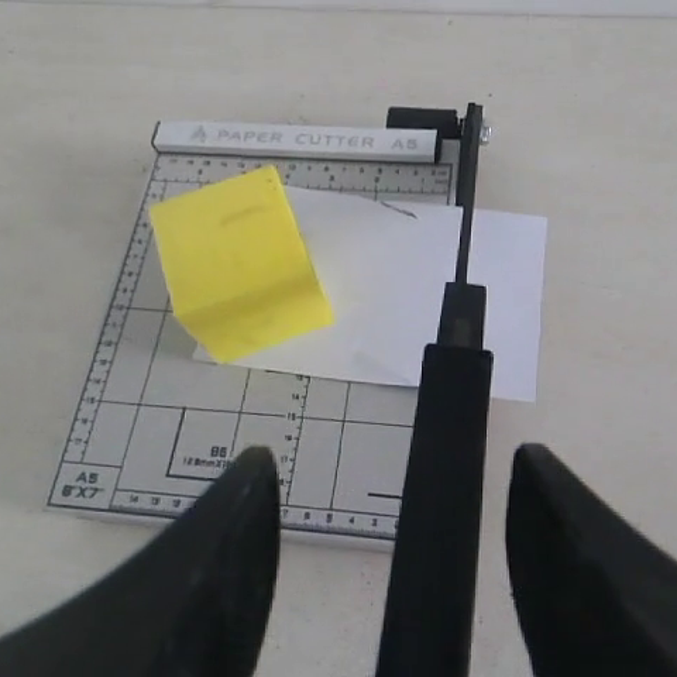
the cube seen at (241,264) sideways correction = Left by 0.064m
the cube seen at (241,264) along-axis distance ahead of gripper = 0.187m
